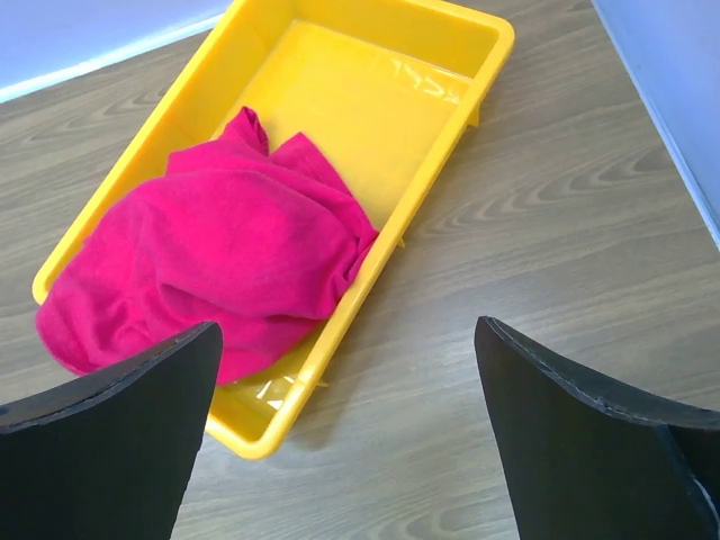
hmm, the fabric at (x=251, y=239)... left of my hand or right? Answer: Left.
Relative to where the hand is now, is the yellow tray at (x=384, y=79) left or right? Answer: Right.
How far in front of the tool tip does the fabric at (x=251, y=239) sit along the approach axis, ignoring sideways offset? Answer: 12.8 centimetres.
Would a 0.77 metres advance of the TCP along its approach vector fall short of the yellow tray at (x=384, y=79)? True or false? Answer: False.
